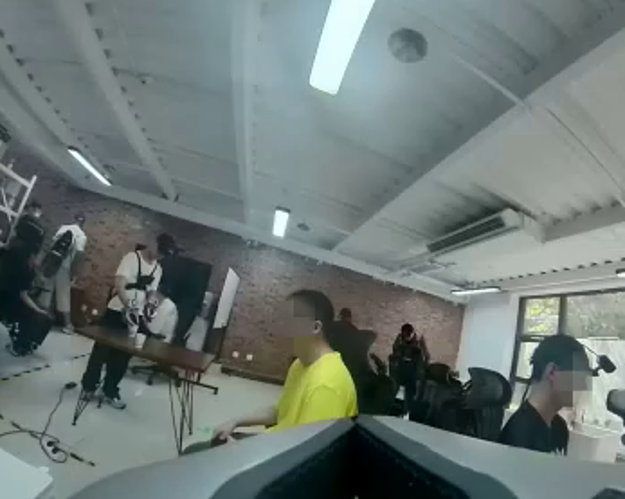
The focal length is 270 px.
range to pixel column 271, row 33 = 169.4 cm
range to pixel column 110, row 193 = 487.0 cm
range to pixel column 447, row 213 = 323.3 cm
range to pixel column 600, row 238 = 240.0 cm
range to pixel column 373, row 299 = 531.3 cm
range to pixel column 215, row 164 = 370.8 cm
